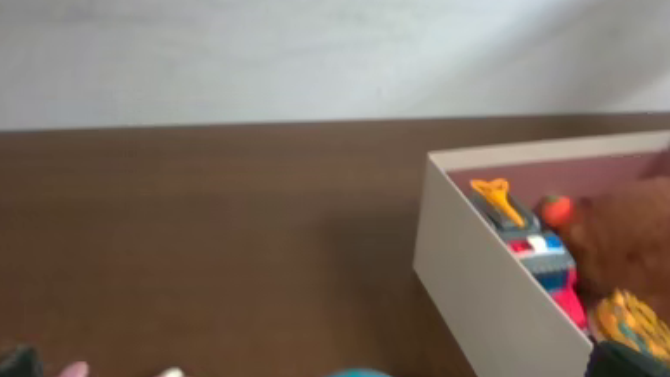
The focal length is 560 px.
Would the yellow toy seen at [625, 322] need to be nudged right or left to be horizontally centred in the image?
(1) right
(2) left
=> (2)
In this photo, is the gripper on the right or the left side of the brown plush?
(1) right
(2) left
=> (2)
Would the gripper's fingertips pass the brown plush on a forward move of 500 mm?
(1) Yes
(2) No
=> (1)
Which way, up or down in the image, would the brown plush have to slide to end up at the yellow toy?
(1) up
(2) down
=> (2)
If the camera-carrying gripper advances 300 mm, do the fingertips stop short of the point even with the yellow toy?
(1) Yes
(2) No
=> (2)
